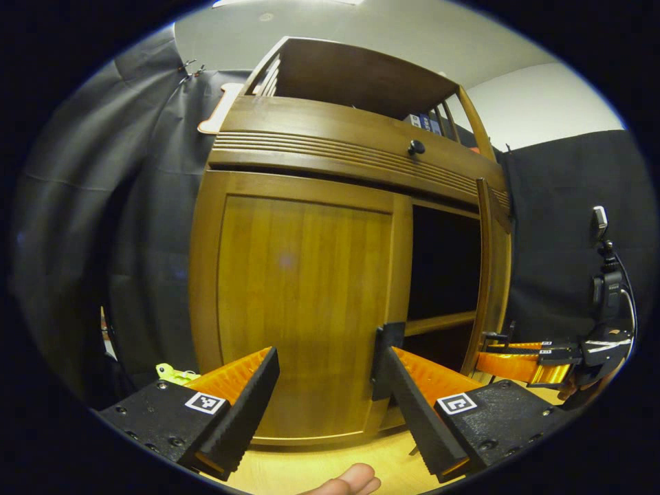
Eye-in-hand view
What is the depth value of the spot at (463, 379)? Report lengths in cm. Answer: 8.0 cm
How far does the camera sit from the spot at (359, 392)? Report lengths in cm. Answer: 25.0 cm
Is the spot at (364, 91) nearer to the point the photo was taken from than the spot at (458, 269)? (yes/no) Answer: No
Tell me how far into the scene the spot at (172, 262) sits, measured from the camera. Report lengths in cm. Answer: 53.6 cm
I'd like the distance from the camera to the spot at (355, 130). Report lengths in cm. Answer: 27.5 cm
